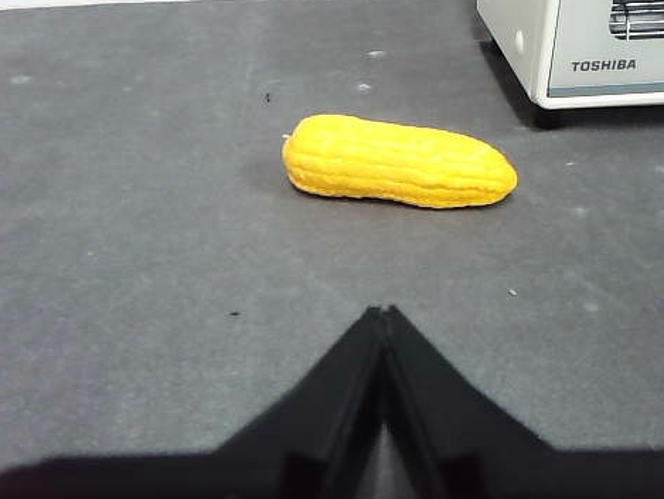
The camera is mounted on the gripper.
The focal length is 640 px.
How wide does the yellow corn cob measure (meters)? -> 0.044 meters
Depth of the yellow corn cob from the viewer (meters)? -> 0.359 meters
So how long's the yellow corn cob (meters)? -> 0.134 meters
